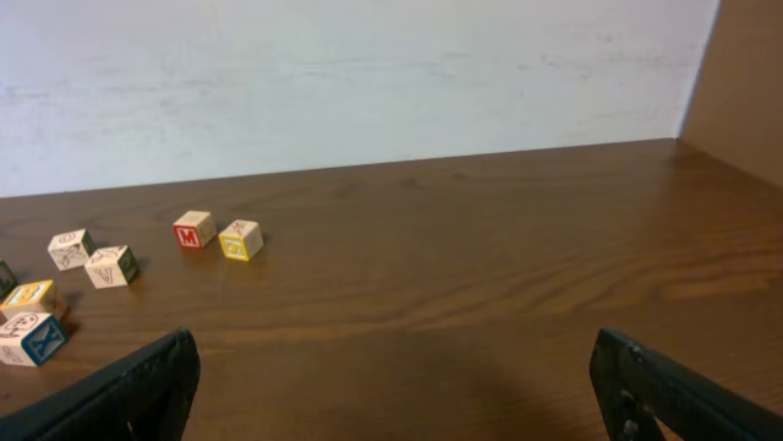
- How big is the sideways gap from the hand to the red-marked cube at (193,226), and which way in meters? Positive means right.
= -0.210
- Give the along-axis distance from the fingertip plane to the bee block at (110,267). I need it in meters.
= 0.252
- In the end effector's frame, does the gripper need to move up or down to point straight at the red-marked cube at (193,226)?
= down
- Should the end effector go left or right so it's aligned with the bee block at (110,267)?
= left
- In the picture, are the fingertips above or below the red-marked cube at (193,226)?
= below
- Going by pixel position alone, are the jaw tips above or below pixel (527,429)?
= above
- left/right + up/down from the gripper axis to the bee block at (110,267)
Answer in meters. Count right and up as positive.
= -0.269, -0.129
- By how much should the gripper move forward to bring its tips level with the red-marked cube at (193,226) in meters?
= 0.309
